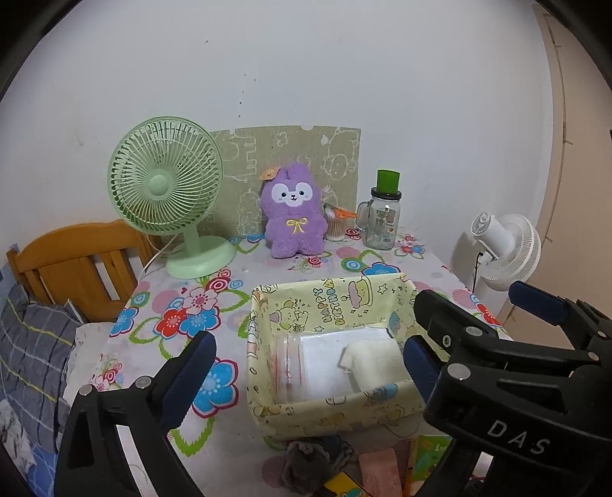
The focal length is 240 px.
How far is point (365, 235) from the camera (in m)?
0.556
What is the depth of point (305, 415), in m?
0.145
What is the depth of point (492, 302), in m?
1.062
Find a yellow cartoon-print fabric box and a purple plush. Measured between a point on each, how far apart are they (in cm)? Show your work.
Yellow cartoon-print fabric box: pixel (321, 306), depth: about 29.1 cm
Purple plush: pixel (296, 226), depth: about 49.4 cm
Difference across the image: about 14.0 cm
Depth difference = 49.4 - 29.1 = 20.3 cm
Total distance = sqrt(difference across the image^2 + depth difference^2) = sqrt(14.0^2 + 20.3^2) = 24.7 cm
